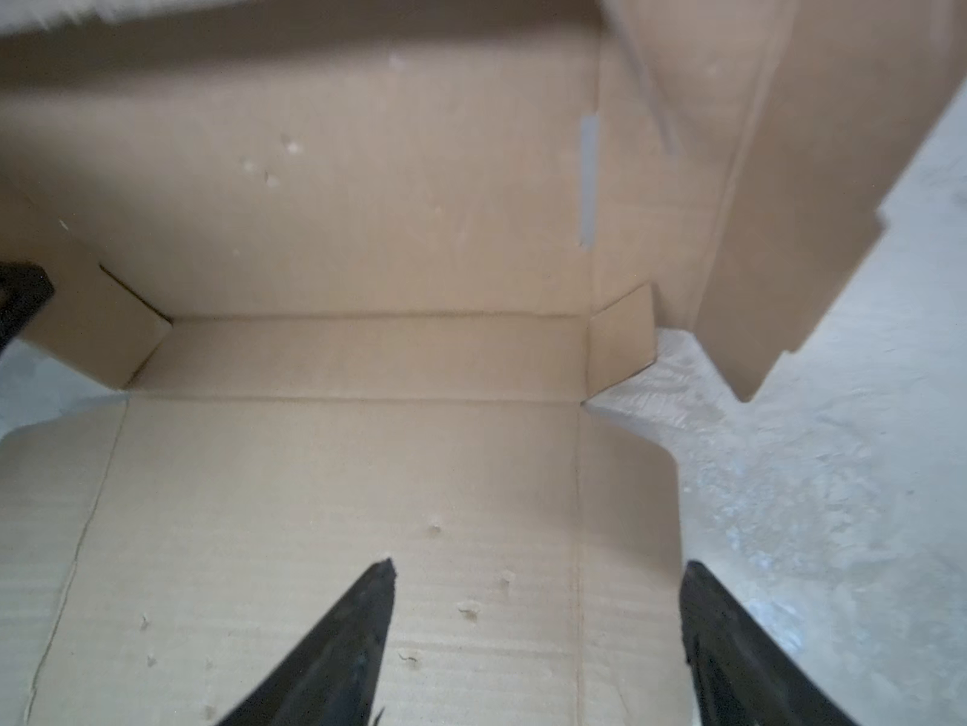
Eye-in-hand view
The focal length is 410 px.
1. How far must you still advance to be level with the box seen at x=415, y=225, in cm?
Around 14.4 cm forward.
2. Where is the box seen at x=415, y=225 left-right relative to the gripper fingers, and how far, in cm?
Roughly 5.6 cm to the left for the box seen at x=415, y=225.
